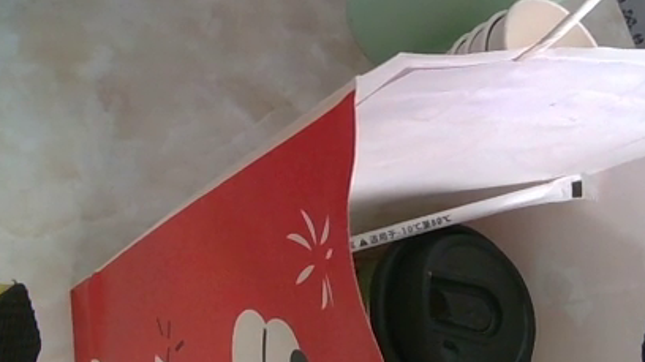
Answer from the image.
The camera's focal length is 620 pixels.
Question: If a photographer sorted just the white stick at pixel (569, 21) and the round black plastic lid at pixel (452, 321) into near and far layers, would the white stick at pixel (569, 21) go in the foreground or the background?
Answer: the foreground

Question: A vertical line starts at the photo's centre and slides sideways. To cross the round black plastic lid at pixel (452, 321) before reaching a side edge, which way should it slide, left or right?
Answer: right

